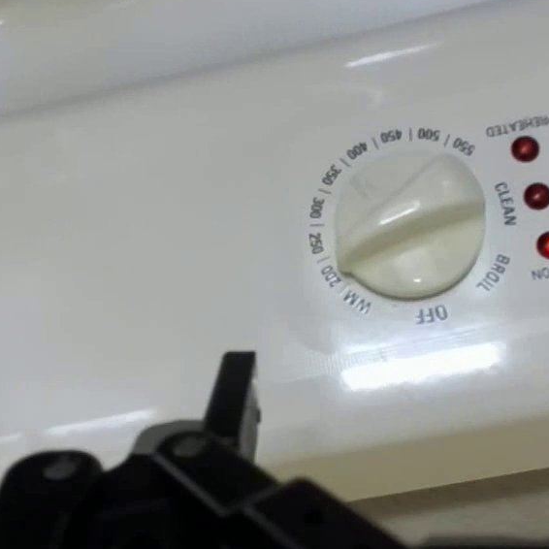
(1) Where along the depth axis is the knob, counting from the camera?
Solution: Roughly 244 millimetres.
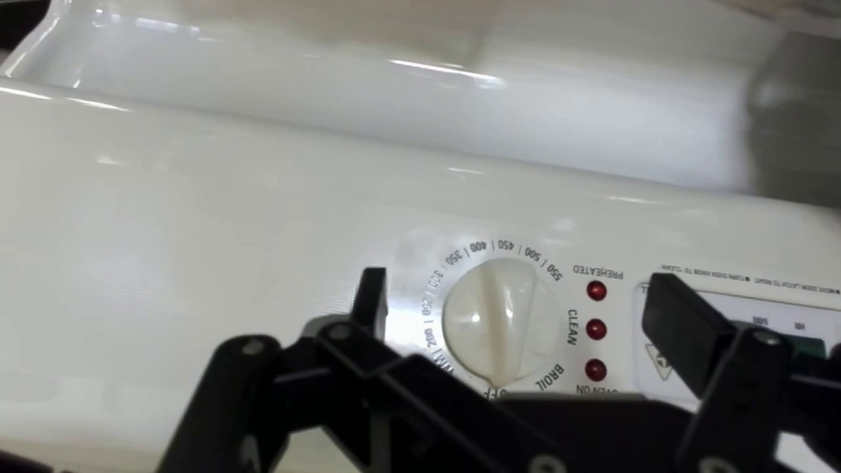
(2) Where along the depth axis is the knob, counting from the camera?
Solution: Roughly 207 millimetres.
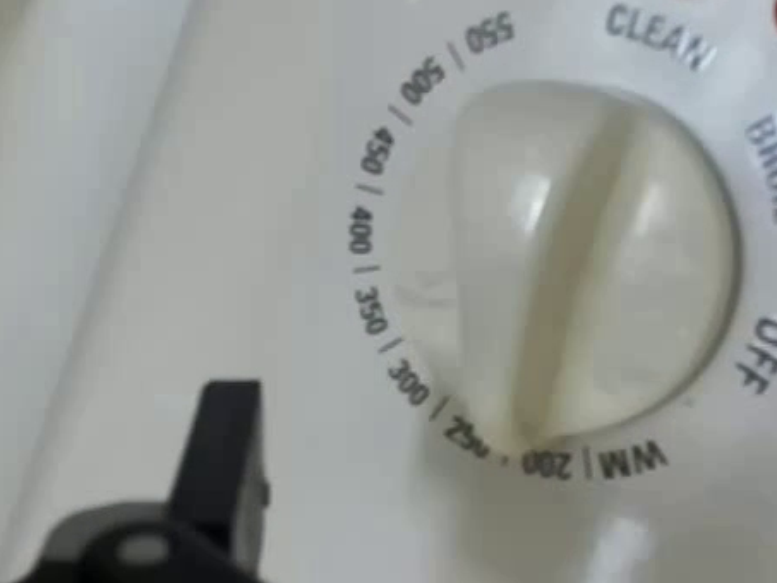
(3) Where along the depth axis is the knob @ (563, 295), counting from the camera?
Solution: Roughly 183 millimetres.
